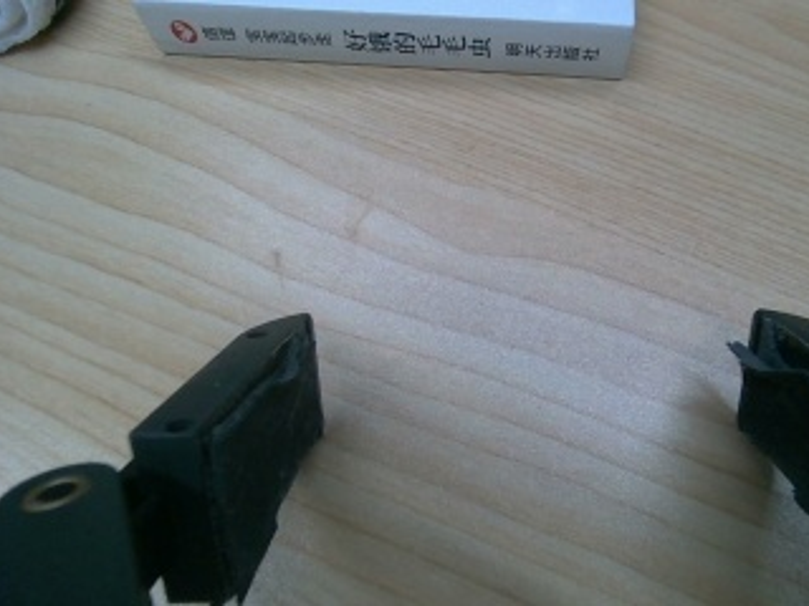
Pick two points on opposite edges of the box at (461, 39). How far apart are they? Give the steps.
Physical size ≈ 12.9 cm
Edges: (155, 39), (630, 39)
Size in the image = 630 − 155 = 475 px
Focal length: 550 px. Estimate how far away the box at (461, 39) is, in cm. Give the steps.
Depth = focal length × physical size / size in the image = 550 × 12.9 / 475 = 14.9 cm
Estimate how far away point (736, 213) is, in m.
0.13
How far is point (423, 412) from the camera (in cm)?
10.4
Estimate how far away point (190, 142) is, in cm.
13.8
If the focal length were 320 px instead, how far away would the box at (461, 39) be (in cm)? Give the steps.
Depth = focal length × physical size / size in the image = 320 × 12.9 / 475 = 8.7 cm
